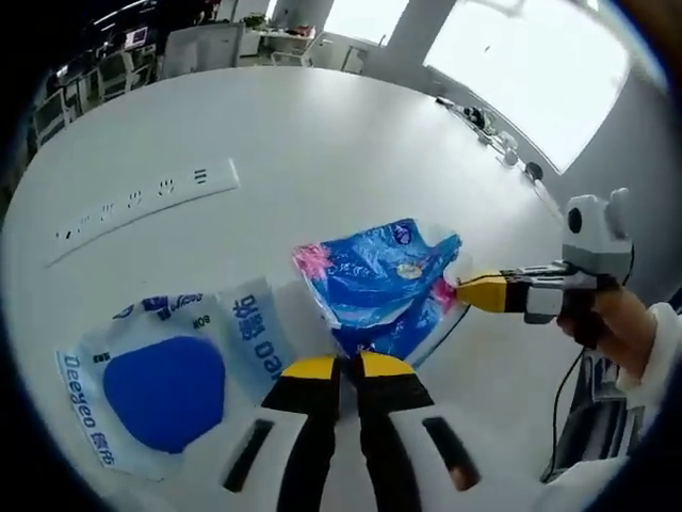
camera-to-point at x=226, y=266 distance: 6.3in
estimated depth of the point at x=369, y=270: 5.9in
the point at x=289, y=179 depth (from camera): 9.2in
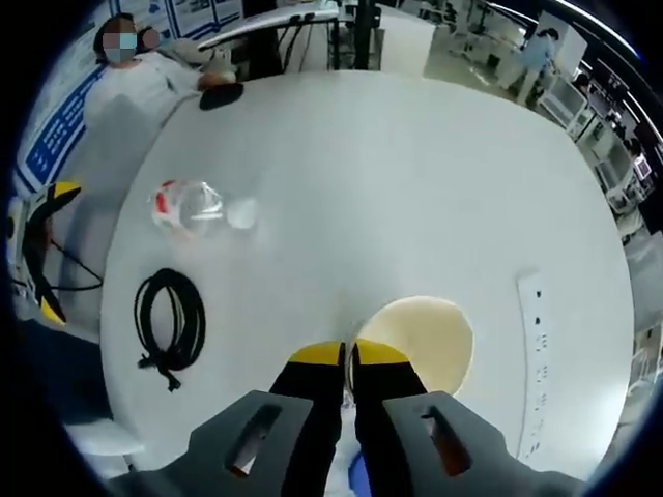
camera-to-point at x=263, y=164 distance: 9.7in
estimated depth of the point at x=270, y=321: 6.9in
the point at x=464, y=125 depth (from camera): 11.5in
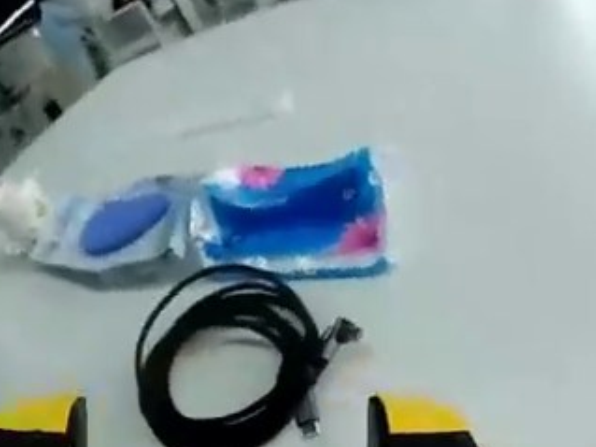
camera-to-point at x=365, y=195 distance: 9.8in
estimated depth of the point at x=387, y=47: 18.1in
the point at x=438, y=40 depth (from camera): 17.0in
